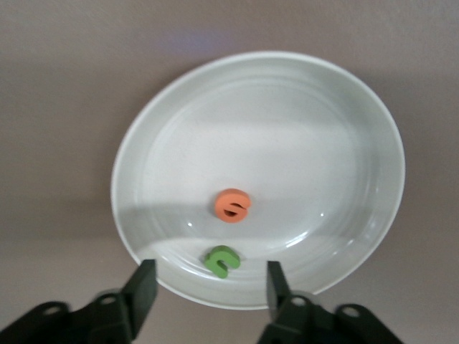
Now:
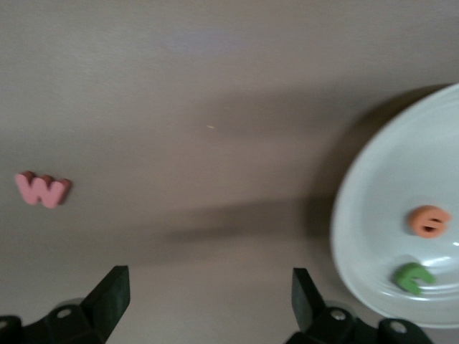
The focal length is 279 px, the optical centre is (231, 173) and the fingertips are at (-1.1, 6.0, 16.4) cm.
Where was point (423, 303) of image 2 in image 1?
[228, 285]
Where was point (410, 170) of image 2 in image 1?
[211, 149]
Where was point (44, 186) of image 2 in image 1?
out of view
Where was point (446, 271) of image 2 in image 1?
[252, 256]
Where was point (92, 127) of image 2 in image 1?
out of view
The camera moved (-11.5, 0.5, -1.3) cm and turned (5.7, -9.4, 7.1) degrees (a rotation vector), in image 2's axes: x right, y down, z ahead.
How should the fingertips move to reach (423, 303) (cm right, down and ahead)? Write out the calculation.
Same point in image 1: (228, 285)
Lens distortion: small
Corrected for the turn = (228, 285) rotated by (-5.7, 9.4, -7.1) degrees = (292, 317)
Parallax in x = 292 - 423 = -131 px
Pixels from centre = 292 - 231 = 61 px
Depth = (focal length * move right - pixels from centre * move ahead) / parallax = (279 * (-11.5) - 61 * (-1.3)) / (-131) = (-3208.5 - (-79.3)) / (-131) = -3129.2 / (-131) = 23.9 cm
Right of the camera ~ 16.7 cm
Down from the camera ~ 11.4 cm
Offset = (right, down, depth) - fingertips = (16.7, 11.4, 23.9) - (-1.1, 6.0, 16.4) = (17.8, 5.4, 7.5) cm
Between the fingers? no
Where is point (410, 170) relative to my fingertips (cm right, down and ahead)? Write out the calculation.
Same point in image 1: (211, 149)
Lens distortion: small
Corrected for the turn = (211, 149) rotated by (-5.7, 9.4, -7.1) degrees = (256, 177)
Parallax in x = 256 - 410 = -154 px
Pixels from centre = 256 - 231 = 25 px
Depth = (focal length * move right - pixels from centre * move ahead) / parallax = (279 * (-11.5) - 25 * (-1.3)) / (-154) = (-3208.5 - (-32.5)) / (-154) = -3176 / (-154) = 20.6 cm
Right of the camera ~ 13.4 cm
Down from the camera ~ -0.2 cm
Offset = (right, down, depth) - fingertips = (13.4, -0.2, 20.6) - (-1.1, 6.0, 16.4) = (14.5, -6.2, 4.2) cm
Between the fingers? no
